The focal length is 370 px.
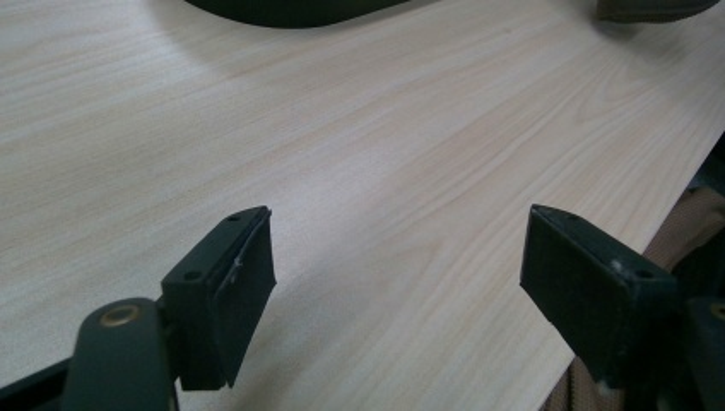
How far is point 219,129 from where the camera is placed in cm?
16.0

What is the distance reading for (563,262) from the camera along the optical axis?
0.270 ft

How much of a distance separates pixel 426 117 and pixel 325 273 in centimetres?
10.2

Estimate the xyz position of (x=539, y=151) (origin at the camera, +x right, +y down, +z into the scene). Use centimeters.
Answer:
(9.8, -3.0, 20.5)

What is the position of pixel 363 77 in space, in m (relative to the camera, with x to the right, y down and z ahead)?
(0.000, -0.068, 0.198)

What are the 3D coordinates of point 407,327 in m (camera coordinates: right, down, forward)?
(0.017, 0.046, 0.140)

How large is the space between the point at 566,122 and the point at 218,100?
0.198 meters

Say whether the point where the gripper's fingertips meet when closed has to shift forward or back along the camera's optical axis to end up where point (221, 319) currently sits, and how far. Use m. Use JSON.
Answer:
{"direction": "back", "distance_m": 0.044}

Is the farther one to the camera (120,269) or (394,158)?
(394,158)

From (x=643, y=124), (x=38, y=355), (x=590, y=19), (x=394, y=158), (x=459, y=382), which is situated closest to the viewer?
(x=38, y=355)

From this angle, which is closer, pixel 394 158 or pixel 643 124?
pixel 394 158

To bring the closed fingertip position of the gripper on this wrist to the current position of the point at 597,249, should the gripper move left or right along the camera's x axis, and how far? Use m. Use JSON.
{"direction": "right", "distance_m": 0.038}

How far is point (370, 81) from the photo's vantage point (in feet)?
0.649

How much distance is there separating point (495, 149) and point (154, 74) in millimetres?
169

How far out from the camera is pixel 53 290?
0.117 m

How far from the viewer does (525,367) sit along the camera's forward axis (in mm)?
144

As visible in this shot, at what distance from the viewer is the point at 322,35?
206 mm

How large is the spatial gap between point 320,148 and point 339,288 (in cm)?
6.5

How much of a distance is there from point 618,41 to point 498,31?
115mm

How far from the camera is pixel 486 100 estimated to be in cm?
21.5

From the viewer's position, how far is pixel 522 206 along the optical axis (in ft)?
0.599

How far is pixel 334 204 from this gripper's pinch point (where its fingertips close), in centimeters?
4.9

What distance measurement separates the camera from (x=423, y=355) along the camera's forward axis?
0.136 metres

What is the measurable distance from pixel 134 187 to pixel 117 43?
0.078m

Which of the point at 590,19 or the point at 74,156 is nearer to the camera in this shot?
the point at 74,156

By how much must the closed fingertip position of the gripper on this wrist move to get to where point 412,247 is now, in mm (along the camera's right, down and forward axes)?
(12, 10, 43)

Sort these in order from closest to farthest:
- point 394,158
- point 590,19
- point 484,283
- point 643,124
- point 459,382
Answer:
point 459,382
point 484,283
point 394,158
point 643,124
point 590,19
